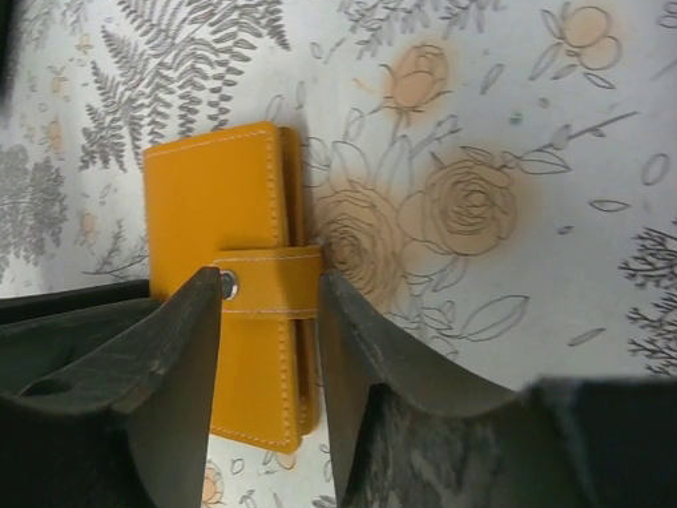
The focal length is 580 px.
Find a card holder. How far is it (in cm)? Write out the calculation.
Location: (225, 212)
Edges: (226, 130), (247, 442)
Span in the image = sqrt((247 - 226)^2 + (442 - 130)^2) = 313 px
Actual span: about 10.4 cm
Distance from the camera = focal length * actual span / span in the image = 580 * 10.4 / 313 = 19.3 cm
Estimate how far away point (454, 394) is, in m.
0.072
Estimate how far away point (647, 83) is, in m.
0.128
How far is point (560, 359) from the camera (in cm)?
14.1
